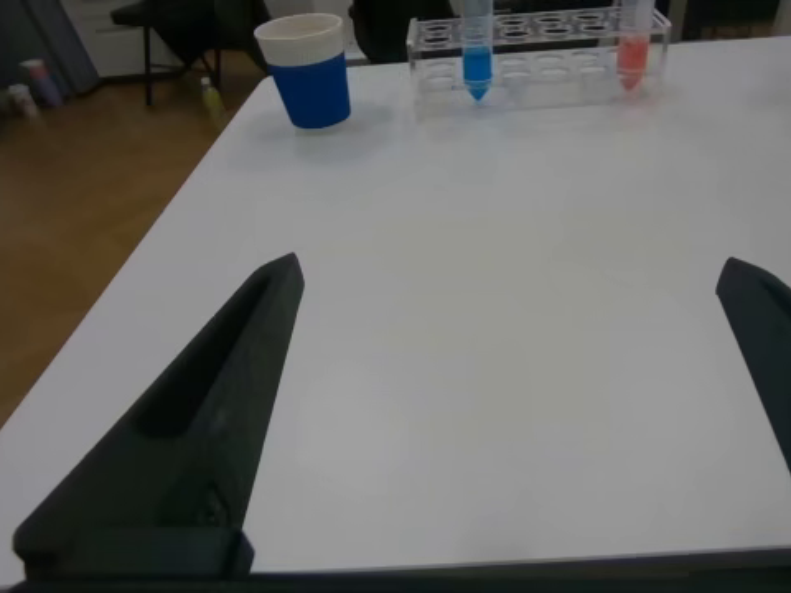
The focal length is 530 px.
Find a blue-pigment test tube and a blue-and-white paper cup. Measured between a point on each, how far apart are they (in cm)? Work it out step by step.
Blue-pigment test tube: at (472, 48), depth: about 49.1 cm
Blue-and-white paper cup: at (300, 40), depth: about 44.4 cm
Gap in the image plane: about 14.5 cm
Depth gap = 49.1 - 44.4 = 4.7 cm
Straight-line distance = sqrt(gap in the image plane^2 + depth gap^2) = sqrt(14.5^2 + 4.7^2) = 15.2 cm
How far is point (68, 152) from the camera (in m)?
2.21
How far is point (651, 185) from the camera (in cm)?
40.8
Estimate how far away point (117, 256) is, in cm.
163.6
